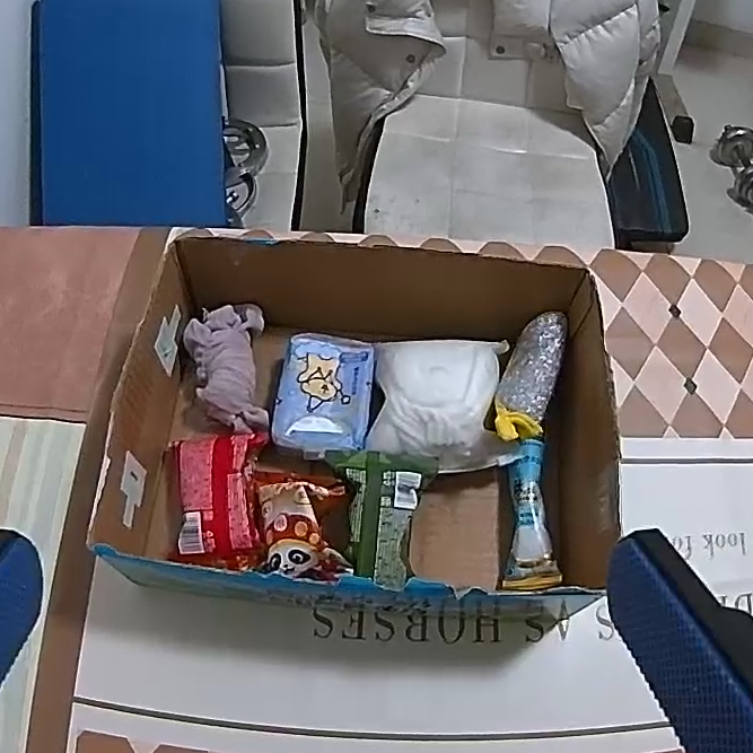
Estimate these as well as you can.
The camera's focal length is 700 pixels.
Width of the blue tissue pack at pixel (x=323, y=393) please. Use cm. 7 cm
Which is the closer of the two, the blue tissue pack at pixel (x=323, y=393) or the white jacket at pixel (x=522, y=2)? the blue tissue pack
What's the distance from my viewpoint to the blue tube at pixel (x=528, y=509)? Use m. 0.48 m
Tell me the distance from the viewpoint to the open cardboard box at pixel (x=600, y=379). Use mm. 468 mm
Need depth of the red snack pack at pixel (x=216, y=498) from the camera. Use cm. 49 cm
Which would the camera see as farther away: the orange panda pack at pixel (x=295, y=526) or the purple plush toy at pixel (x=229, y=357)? the purple plush toy
